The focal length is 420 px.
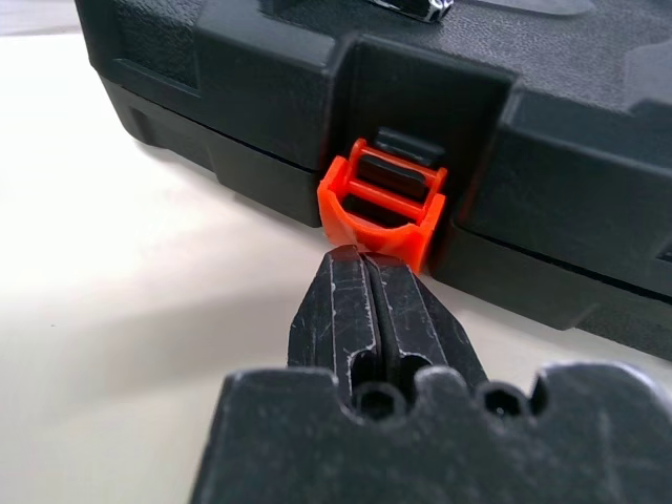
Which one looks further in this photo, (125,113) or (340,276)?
(125,113)

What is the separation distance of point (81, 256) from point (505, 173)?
0.115 metres

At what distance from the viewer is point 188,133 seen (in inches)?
4.90

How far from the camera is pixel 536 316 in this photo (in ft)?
0.356

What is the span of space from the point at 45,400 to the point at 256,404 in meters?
0.072

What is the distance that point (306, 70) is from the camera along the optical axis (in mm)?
91

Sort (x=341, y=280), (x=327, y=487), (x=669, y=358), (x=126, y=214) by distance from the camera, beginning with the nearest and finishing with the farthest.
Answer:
(x=327, y=487) → (x=341, y=280) → (x=669, y=358) → (x=126, y=214)

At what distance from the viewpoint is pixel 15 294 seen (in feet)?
0.360

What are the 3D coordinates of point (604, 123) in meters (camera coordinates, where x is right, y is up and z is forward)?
(0.050, 0.024, 0.076)

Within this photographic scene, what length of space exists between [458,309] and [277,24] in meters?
0.085

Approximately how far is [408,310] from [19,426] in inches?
3.46

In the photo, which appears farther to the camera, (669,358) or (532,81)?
(669,358)

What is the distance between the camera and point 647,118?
0.075 meters

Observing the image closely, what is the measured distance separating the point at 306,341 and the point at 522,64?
0.074 metres

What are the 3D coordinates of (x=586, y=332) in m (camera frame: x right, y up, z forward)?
(0.069, -0.022, 0.111)

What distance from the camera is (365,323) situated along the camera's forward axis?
6.6 centimetres

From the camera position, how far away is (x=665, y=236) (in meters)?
0.077

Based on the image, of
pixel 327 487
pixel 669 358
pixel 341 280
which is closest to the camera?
pixel 327 487

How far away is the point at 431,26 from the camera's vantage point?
9.8 centimetres

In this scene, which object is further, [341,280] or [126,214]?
[126,214]

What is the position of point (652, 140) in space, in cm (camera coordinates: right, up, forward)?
(5.8, 2.0, 7.3)

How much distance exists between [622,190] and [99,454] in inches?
4.60

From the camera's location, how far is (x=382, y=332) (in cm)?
6.8
